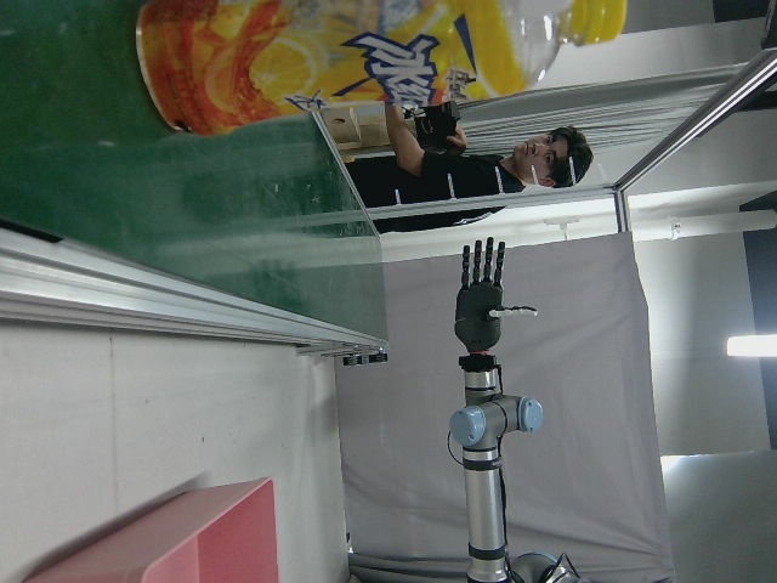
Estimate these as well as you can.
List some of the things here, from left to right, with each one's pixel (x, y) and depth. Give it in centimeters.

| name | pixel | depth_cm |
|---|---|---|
| yellow plastic bottle | [209, 67] | 24.8 |
| pink plastic bin | [222, 533] | 70.5 |
| gray curtain | [586, 486] | 162.5 |

